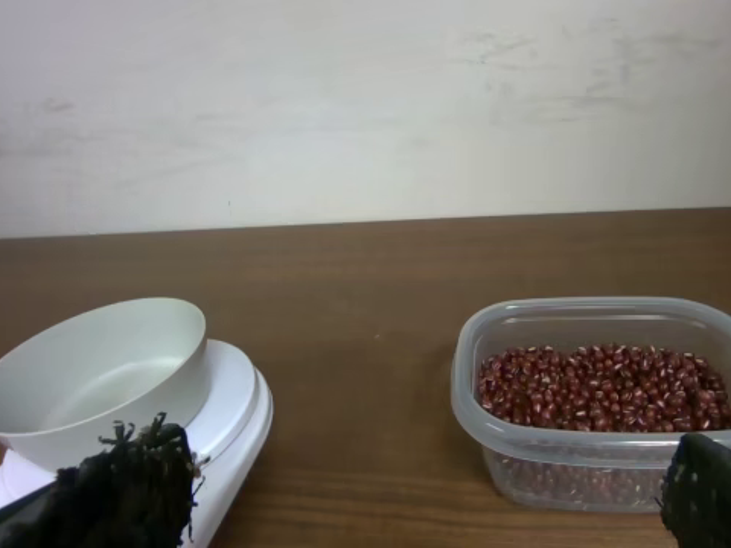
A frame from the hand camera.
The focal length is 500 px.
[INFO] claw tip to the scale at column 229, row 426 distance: 239 mm
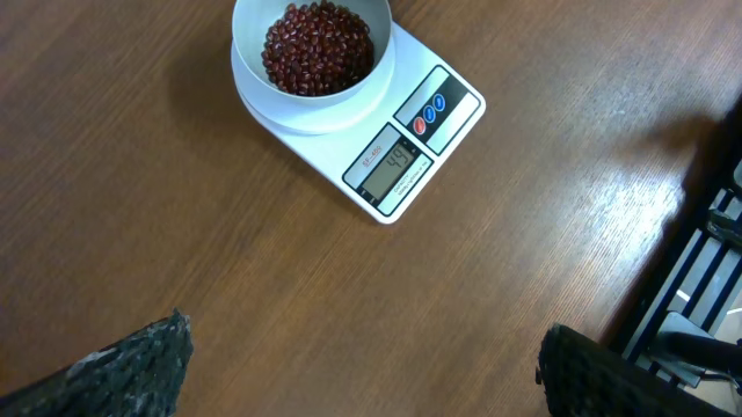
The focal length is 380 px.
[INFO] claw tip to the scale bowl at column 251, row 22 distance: 289 mm
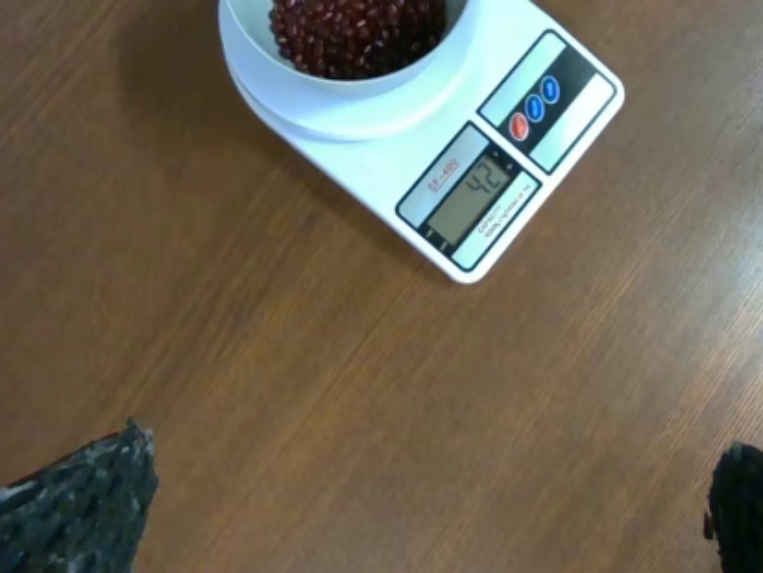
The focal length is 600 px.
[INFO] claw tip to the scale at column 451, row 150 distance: 261 mm
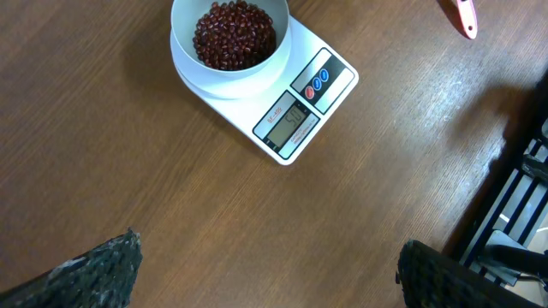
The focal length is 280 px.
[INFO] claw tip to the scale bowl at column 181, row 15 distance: 283 mm
